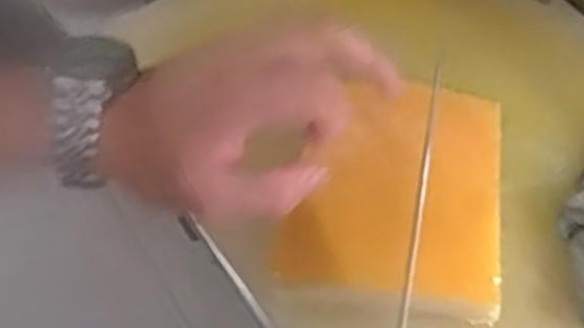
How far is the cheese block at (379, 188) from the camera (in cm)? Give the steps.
Endpoints: (420, 82), (420, 313)
True size ≈ 15.0 cm
Size in the image = 313 - 82 = 231 px
Focal length ≈ 810 px
Distance from the camera = focal length * true size / size in the image = 810 * 15.0 / 231 = 52.6 cm
